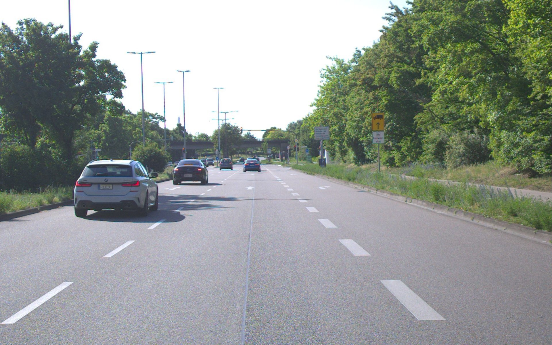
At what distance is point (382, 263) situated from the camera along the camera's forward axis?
46.8 feet

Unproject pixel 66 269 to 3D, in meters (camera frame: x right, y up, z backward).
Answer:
(-2.85, -1.37, -13.55)

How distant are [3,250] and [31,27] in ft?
75.2

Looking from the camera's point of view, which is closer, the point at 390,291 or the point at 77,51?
the point at 390,291

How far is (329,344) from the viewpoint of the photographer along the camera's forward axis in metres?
8.14

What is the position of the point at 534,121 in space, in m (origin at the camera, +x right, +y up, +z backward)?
(8.73, 1.59, -33.07)

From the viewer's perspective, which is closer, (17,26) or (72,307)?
(72,307)

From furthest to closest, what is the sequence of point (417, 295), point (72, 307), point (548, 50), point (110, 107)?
point (110, 107) > point (548, 50) > point (417, 295) > point (72, 307)

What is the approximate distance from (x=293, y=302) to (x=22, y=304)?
2.84 meters

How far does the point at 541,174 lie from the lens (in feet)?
125

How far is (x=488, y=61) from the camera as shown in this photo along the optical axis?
40.3 m

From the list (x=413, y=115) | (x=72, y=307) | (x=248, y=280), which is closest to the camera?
(x=72, y=307)

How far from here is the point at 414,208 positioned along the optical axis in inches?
1149

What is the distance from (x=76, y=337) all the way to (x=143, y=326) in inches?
28.4

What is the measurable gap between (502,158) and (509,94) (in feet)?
10.7

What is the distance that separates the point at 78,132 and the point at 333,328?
34.6 metres

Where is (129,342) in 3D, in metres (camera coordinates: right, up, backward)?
(-1.20, -1.44, -8.21)

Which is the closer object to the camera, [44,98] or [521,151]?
[44,98]

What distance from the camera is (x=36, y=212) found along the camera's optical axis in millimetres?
26089

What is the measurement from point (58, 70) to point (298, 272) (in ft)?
85.5

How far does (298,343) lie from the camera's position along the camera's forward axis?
814 centimetres

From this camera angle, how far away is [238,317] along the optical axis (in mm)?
9462

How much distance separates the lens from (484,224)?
21.9m
